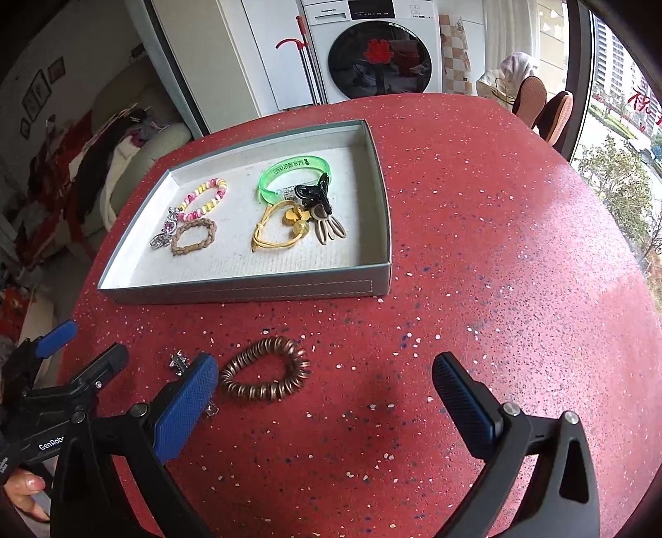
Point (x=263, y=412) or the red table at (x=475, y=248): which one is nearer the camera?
point (x=263, y=412)
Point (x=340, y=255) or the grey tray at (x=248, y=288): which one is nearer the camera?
the grey tray at (x=248, y=288)
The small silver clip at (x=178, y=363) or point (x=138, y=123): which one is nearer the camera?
the small silver clip at (x=178, y=363)
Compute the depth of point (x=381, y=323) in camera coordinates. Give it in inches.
6.3 in
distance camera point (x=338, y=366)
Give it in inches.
6.0 in
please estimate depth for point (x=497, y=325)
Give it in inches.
5.5 in
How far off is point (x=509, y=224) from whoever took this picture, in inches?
7.0 in
